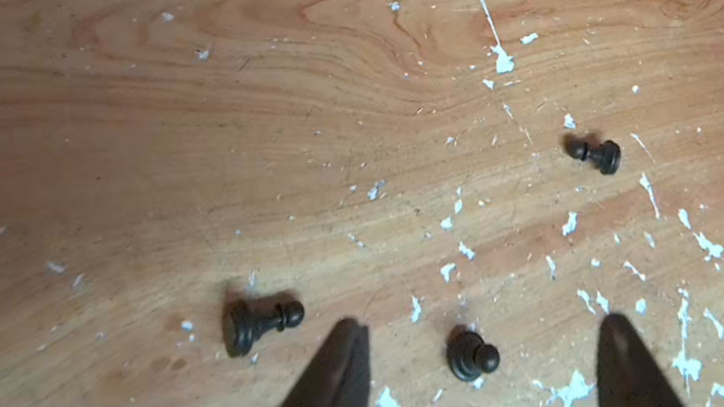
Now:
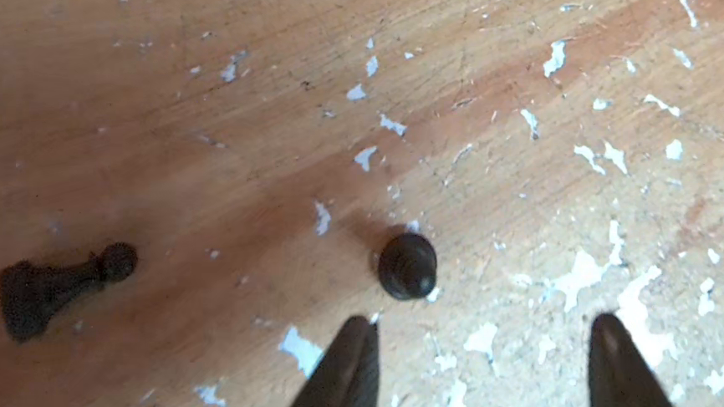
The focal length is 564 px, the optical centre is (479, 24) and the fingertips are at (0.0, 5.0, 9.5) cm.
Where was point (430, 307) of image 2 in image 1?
[476, 392]
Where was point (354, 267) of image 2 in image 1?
[431, 351]
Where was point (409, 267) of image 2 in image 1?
[474, 353]
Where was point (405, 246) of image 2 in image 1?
[465, 342]
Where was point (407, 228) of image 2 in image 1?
[468, 328]
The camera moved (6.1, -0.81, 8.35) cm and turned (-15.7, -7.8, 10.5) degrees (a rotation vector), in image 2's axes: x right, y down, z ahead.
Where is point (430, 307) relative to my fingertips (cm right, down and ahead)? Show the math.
Same point in image 1: (476, 392)
Lens distortion: small
Corrected for the turn = (476, 392) rotated by (15.7, 7.8, -10.5) degrees = (596, 194)
Disparity in x = 596 − 430 = 166 px
Pixels from centre = 596 − 479 = 117 px
Depth = (focal length × move right − pixels from centre × move ahead) ÷ disparity = (564 × 6.1 − 117 × 8.35) ÷ 166 = (3440.4 − 976.95) ÷ 166 = 2463.45 ÷ 166 = 14.8 cm
Right of the camera ≈ -1.3 cm
Down from the camera ≈ 7.0 cm
From the fingertips = (right, down, depth) − fingertips = (-1.3, 7.0, 14.8) − (0.0, 5.0, 9.5) = (-1.3, 2.0, 5.3) cm
Between the fingers? no
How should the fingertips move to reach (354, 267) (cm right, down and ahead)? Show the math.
Same point in image 1: (431, 351)
Lens distortion: small
Corrected for the turn = (431, 351) rotated by (15.7, 7.8, -10.5) degrees = (550, 166)
Disparity in x = 550 − 354 = 196 px
Pixels from centre = 550 − 479 = 71 px
Depth = (focal length × move right − pixels from centre × move ahead) ÷ disparity = (564 × 6.1 − 71 × 8.35) ÷ 196 = (3440.4 − 592.85) ÷ 196 = 2847.55 ÷ 196 = 14.5 cm
Right of the camera ≈ -3.2 cm
Down from the camera ≈ 5.9 cm
From the fingertips = (right, down, depth) − fingertips = (-3.2, 5.9, 14.5) − (0.0, 5.0, 9.5) = (-3.2, 0.9, 5.0) cm
Between the fingers? no
